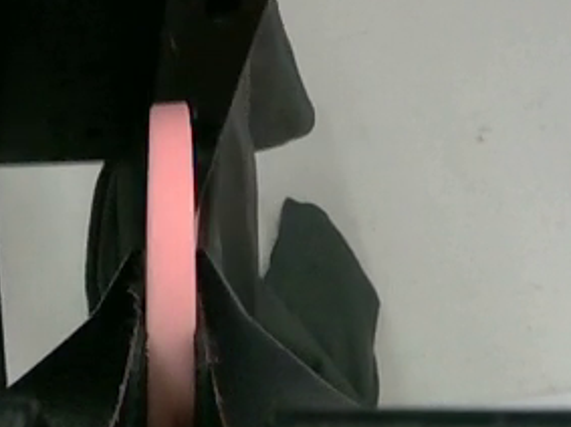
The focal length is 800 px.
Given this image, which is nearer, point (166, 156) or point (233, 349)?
point (233, 349)

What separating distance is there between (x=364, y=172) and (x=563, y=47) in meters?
0.23

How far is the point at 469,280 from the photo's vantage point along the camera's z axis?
2.049 ft

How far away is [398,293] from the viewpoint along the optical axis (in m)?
0.61

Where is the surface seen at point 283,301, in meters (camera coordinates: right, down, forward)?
(-0.003, 0.064, 0.595)

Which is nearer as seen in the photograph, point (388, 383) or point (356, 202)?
point (388, 383)

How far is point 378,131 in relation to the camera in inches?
26.98

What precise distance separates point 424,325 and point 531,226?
125mm

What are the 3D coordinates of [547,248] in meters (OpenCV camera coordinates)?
(0.199, 0.026, 0.644)

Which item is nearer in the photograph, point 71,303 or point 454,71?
point 71,303

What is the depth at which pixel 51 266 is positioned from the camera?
600mm

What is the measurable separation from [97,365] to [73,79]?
8.9 cm

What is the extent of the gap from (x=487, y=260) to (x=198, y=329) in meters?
0.55

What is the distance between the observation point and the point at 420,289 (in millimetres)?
618

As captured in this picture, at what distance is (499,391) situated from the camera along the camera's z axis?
585mm

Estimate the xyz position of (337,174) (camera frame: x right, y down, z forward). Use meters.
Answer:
(0.041, -0.033, 0.661)

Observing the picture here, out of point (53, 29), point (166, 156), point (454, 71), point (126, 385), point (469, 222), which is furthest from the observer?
point (454, 71)

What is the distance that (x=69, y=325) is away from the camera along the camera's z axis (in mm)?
581

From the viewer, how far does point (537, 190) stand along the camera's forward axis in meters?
0.67

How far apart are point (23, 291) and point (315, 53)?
0.33 metres

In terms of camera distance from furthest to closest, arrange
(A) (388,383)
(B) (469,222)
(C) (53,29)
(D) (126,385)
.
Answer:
1. (B) (469,222)
2. (A) (388,383)
3. (C) (53,29)
4. (D) (126,385)

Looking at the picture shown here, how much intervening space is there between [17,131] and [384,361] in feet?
1.48

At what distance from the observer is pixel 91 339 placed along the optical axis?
10.1cm
